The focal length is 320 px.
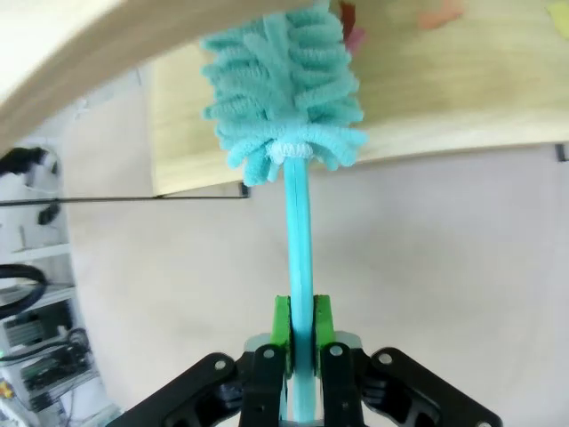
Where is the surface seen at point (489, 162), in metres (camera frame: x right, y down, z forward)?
(0.228, -0.065, 0.299)

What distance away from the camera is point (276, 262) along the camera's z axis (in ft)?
1.286

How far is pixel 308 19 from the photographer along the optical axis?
0.118 m

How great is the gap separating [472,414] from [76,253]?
644 millimetres

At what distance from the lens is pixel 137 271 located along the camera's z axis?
47.0 centimetres

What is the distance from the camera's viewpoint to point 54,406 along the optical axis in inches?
54.26

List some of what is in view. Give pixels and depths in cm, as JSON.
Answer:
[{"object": "fluffy teal chenille duster", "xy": [281, 99], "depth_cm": 11.9}]

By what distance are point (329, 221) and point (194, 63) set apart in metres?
0.225

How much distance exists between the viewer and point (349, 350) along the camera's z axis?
10.3 cm

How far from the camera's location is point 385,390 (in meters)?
0.093

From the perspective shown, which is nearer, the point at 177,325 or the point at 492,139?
the point at 492,139

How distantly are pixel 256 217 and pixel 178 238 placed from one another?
127mm

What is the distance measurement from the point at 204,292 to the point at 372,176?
0.889ft

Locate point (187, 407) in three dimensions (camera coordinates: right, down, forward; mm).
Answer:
(-29, 57, 84)

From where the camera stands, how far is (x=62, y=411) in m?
1.398

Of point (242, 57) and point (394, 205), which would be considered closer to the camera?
point (242, 57)

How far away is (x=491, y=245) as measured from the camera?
1.004ft

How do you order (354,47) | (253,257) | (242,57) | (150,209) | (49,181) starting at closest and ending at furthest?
(242,57)
(354,47)
(253,257)
(150,209)
(49,181)
